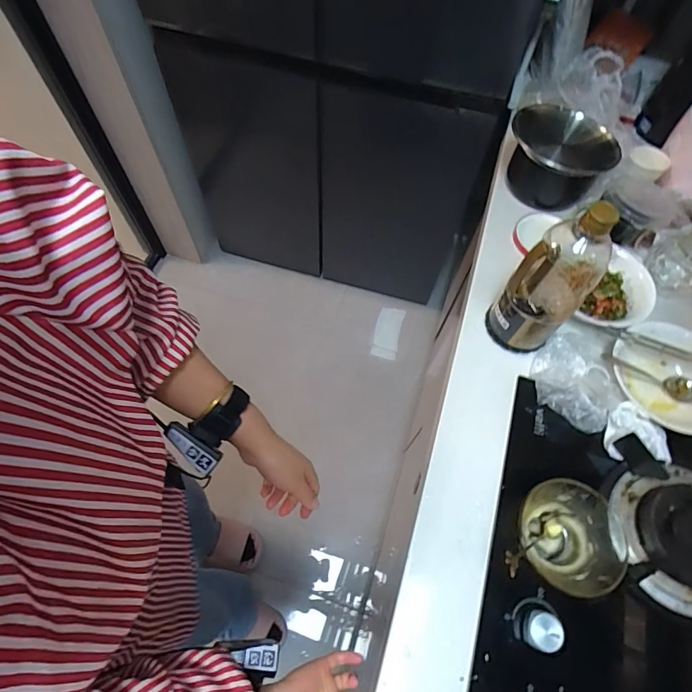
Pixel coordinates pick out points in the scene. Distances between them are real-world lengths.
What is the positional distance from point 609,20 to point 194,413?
126.7cm

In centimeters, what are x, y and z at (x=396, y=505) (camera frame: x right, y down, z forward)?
(14.8, 47.0, 123.9)

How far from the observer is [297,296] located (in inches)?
60.78

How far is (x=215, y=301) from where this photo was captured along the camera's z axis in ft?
5.008

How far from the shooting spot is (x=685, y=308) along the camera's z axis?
0.750 metres

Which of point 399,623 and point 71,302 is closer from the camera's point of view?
point 71,302

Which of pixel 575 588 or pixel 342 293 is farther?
pixel 342 293

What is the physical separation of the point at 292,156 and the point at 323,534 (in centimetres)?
109.0

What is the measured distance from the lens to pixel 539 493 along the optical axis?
515mm

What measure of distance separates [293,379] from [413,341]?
1.463 ft

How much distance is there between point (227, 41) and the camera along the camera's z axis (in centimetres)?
86.6

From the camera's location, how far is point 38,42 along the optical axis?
2.912ft

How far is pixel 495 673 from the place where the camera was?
47.5 cm

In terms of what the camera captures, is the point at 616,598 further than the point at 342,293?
No

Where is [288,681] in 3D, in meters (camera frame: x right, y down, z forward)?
(-0.065, 0.374, 0.468)

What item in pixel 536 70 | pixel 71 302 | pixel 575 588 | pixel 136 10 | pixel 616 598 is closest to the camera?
pixel 71 302

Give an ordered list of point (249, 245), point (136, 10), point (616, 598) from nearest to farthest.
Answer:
point (616, 598) → point (136, 10) → point (249, 245)

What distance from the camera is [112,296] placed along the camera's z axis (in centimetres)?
28.8

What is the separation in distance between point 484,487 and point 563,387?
0.591 ft

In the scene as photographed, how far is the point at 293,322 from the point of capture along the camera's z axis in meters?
1.545

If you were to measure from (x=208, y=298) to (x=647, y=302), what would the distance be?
1302 millimetres

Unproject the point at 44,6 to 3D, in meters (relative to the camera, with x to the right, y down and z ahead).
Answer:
(-0.602, -0.677, 0.839)

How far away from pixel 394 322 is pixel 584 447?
3.108 ft
